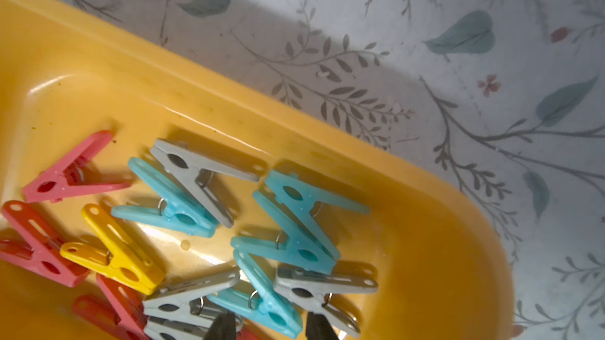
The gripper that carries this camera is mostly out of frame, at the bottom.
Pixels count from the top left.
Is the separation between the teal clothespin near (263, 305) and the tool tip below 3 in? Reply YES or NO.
YES.
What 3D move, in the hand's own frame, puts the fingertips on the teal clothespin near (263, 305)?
Left 0.2 in, then down 1.2 in, then forward 1.4 in.
